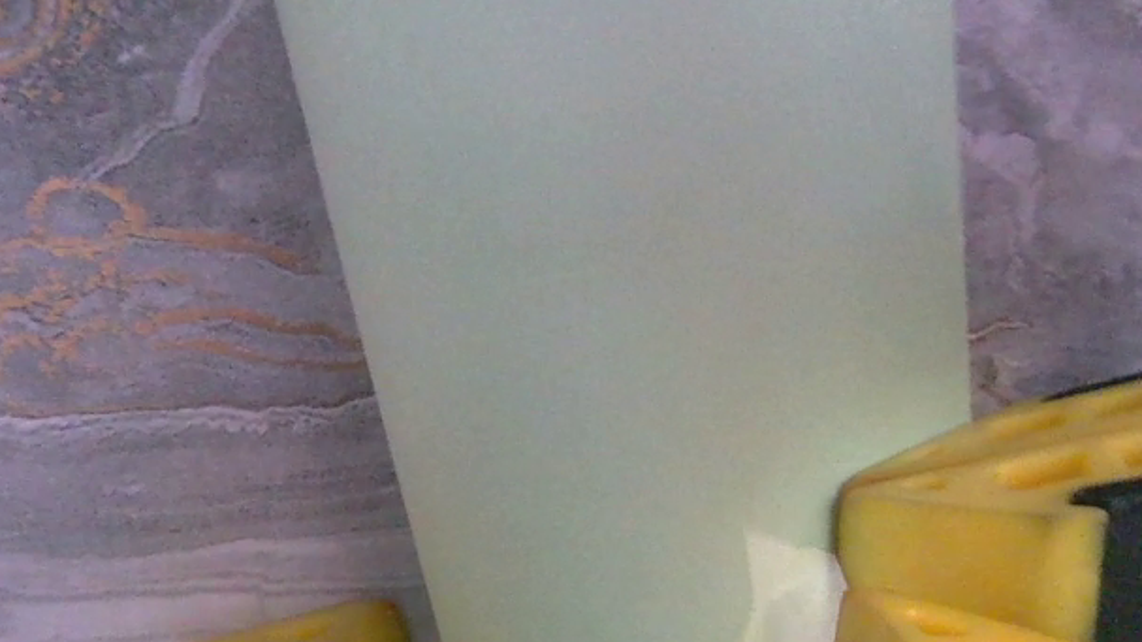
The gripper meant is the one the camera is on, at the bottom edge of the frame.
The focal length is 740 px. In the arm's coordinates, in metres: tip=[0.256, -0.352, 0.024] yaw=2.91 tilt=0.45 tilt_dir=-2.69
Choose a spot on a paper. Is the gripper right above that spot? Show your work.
Paper: at (629, 279)
Going straight down, the gripper lands at: (597, 615)
Error right in the picture ≈ 0.004 m
Error up in the picture ≈ 0.044 m
Picture right, in the arm's axes = (cos(yaw), sin(yaw)) = (cos(2.91), sin(2.91)) = (-0.973, 0.230)
Picture up, in the arm's axes = (-sin(yaw), cos(yaw)) = (-0.230, -0.973)
Move = error right × picture right + error up × picture up = 0.004 × (-0.973, 0.230) + 0.044 × (-0.230, -0.973) = (-0.014, -0.042) m
Target = tip + move = (0.256, -0.352) + (-0.014, -0.042) = (0.242, -0.394) m
Length of the move = √((-0.014)² + (-0.042)²) = 0.044 m
Lined up (within 0.02 m)? 0.044 ≥ 0.02, so no
